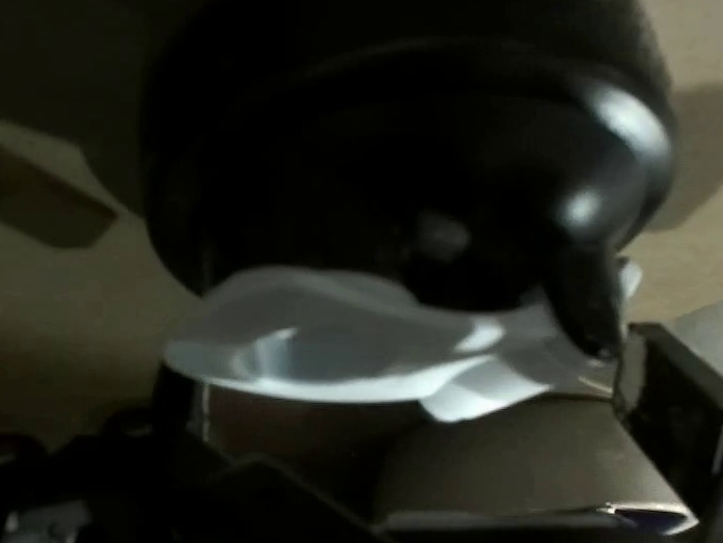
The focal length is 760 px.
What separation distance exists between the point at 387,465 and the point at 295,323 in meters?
0.239

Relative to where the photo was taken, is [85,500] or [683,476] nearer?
[85,500]

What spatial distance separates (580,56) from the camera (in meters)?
0.108

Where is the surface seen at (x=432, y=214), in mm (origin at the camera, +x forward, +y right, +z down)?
(115, 10, -8)

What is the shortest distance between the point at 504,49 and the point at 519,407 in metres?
0.223

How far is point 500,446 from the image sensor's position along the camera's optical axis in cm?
29.7

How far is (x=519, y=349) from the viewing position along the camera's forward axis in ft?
0.411

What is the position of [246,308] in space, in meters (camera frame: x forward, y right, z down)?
(0.103, -0.016, 0.005)

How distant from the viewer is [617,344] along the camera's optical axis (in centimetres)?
12.6

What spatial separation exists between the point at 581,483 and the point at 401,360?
0.190 metres

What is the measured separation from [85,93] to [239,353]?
0.055 metres

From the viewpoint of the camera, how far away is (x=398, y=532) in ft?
0.327

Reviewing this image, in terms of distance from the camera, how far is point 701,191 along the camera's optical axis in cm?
17.9

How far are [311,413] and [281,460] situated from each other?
2.46 inches

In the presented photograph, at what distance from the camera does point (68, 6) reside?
11.0 centimetres

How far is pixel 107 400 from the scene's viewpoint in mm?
268

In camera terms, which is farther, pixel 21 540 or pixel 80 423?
pixel 80 423

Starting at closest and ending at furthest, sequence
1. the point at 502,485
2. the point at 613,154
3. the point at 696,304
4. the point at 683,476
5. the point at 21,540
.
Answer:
the point at 21,540, the point at 613,154, the point at 683,476, the point at 696,304, the point at 502,485

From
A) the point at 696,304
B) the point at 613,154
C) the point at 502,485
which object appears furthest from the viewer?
the point at 502,485

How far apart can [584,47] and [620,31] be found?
0.033 ft

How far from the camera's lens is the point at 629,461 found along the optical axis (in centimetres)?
30.1

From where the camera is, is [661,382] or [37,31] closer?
[37,31]

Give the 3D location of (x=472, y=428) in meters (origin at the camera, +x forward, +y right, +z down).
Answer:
(0.306, 0.043, 0.062)
